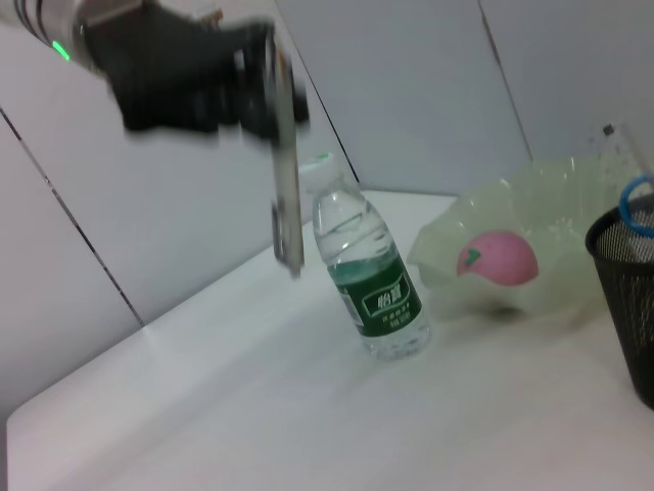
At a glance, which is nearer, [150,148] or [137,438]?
[137,438]

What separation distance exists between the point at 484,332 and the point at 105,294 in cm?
56.1

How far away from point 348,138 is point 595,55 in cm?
48.3

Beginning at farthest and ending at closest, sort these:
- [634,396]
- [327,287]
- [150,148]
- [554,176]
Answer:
1. [150,148]
2. [327,287]
3. [554,176]
4. [634,396]

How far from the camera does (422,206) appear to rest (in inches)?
32.51

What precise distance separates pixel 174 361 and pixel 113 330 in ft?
0.61

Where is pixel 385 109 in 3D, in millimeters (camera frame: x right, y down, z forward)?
(70, -184, 835)

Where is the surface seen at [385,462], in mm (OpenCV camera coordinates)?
(35, 147, 423)

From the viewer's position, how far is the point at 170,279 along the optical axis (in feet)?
2.96

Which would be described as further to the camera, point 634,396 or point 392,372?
point 392,372

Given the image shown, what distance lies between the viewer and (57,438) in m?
0.68

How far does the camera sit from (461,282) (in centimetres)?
48.2

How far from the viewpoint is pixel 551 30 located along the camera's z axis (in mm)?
547

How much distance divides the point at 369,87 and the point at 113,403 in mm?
508

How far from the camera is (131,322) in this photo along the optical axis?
2.890 ft

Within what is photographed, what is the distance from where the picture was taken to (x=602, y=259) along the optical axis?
329 mm

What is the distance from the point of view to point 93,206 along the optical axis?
839 mm

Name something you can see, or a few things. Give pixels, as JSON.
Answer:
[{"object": "pen", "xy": [284, 209]}]
